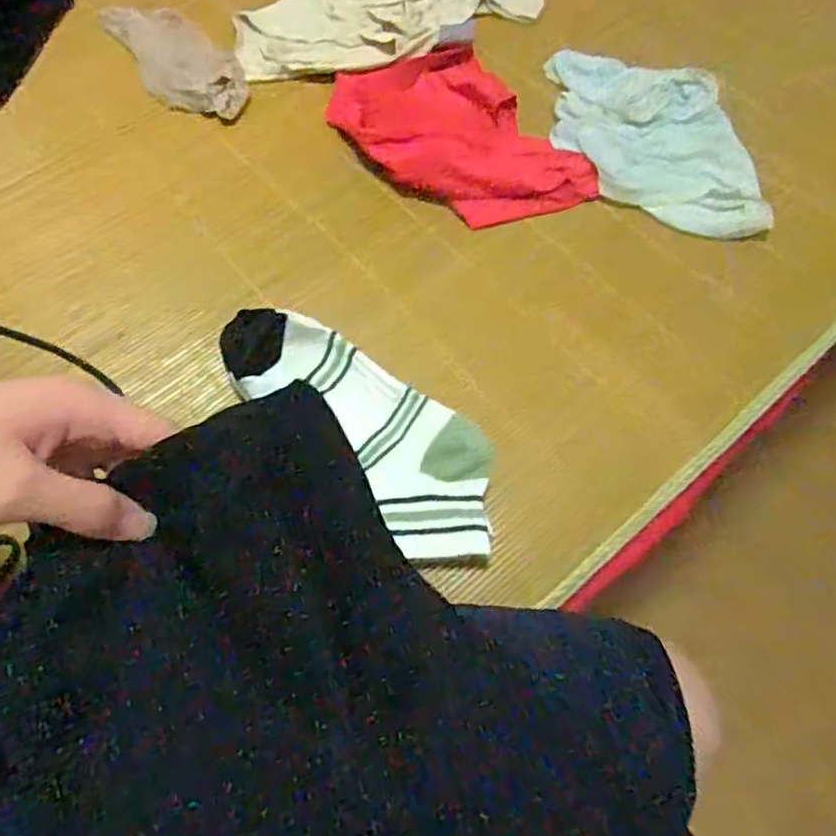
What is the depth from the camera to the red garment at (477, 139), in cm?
57.8
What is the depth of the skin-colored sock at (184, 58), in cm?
64.2
